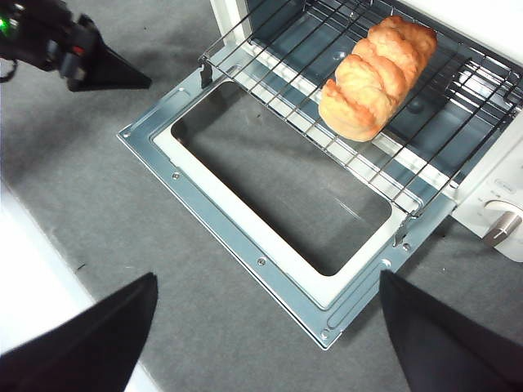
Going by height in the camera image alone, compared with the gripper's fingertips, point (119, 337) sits lower.
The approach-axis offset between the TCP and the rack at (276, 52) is 13.4 inches.
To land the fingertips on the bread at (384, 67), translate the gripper 3.4 inches right, 2.4 inches up and 7.2 inches forward.
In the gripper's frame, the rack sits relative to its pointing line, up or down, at 2.8 inches up.
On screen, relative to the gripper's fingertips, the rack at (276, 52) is higher.
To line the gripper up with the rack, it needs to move 0.4 inches right.
